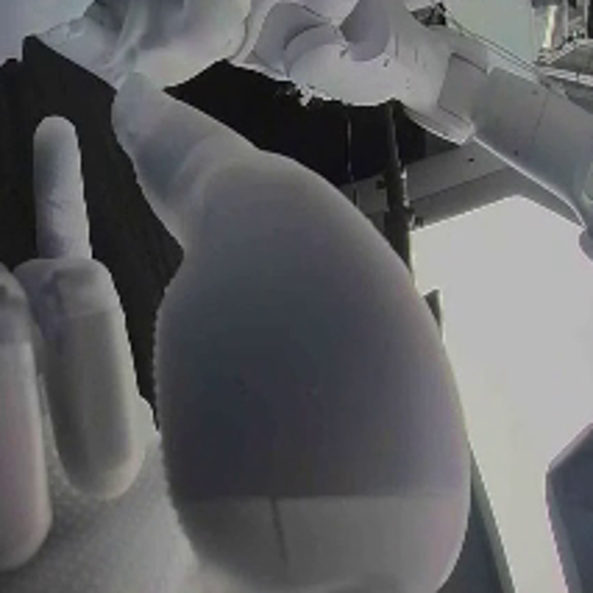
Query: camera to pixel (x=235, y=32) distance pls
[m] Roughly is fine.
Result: ~0.22m
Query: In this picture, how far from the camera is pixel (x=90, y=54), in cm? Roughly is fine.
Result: ~18cm
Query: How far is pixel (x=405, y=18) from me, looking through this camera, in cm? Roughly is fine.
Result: ~34cm
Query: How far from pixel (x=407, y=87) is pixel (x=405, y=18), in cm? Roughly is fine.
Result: ~7cm
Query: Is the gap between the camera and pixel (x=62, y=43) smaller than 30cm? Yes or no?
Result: yes
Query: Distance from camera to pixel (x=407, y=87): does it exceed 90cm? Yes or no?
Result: no
